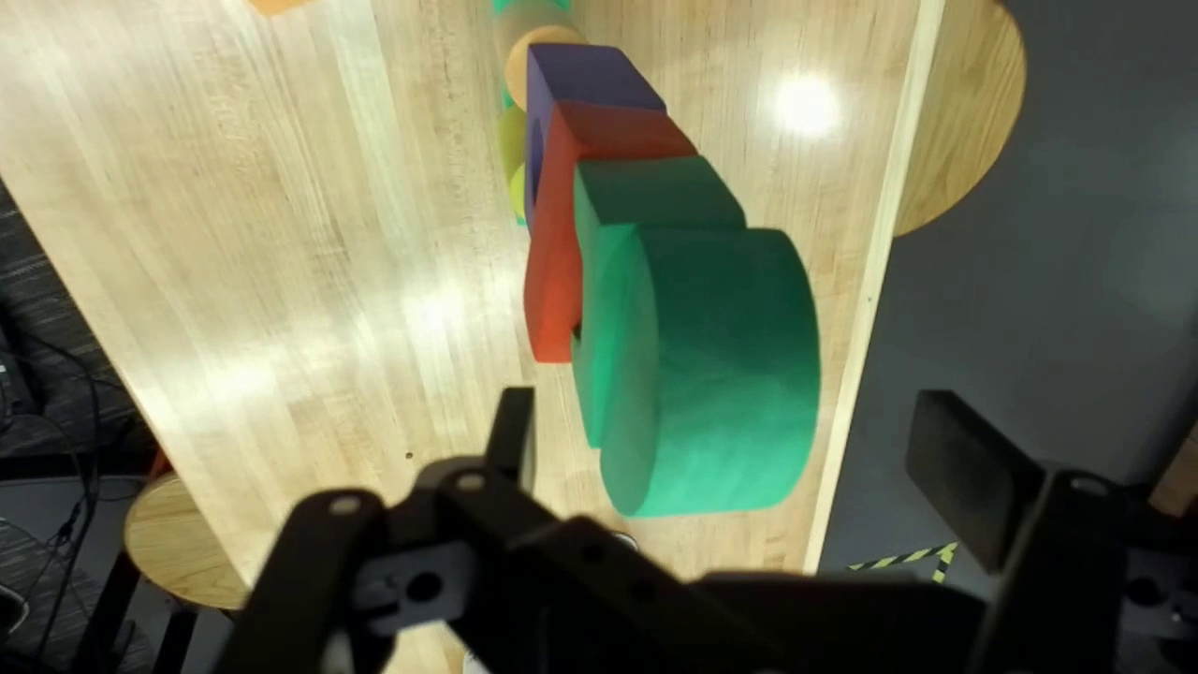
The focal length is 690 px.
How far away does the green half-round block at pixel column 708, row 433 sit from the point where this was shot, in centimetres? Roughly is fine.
I'd say 15 cm.

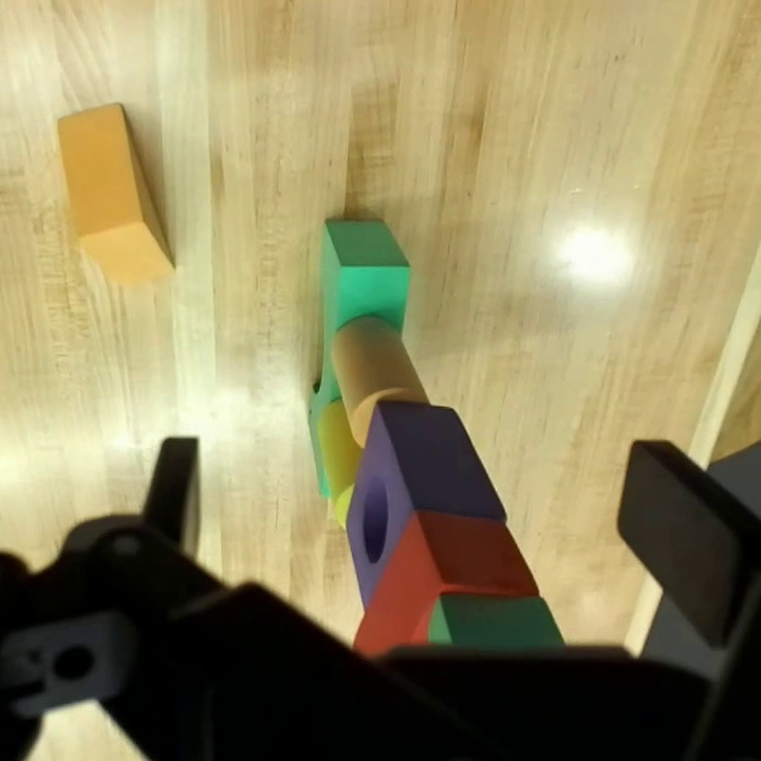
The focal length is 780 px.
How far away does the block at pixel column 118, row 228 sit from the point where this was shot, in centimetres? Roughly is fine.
I'd say 41 cm.

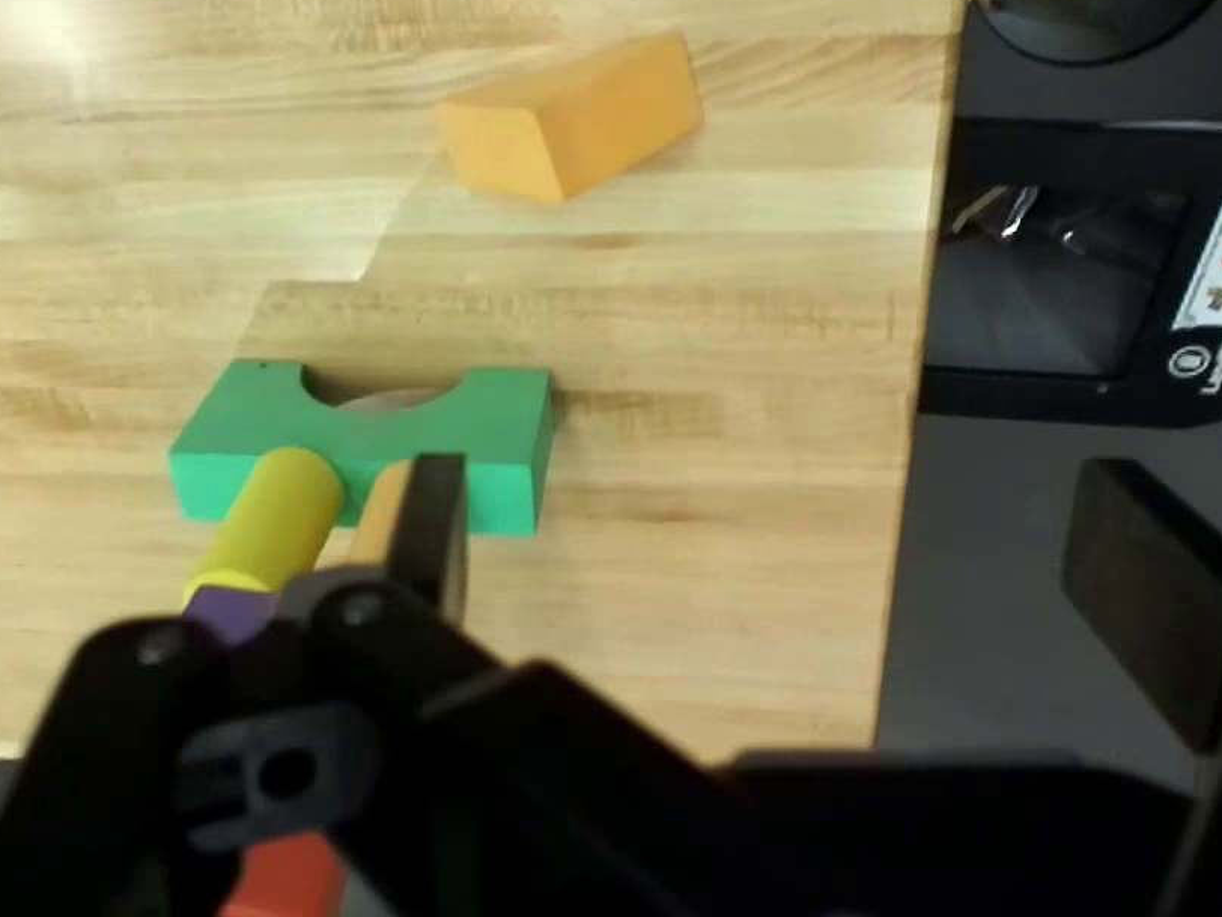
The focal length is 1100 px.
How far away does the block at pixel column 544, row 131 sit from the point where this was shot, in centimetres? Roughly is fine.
I'd say 39 cm.

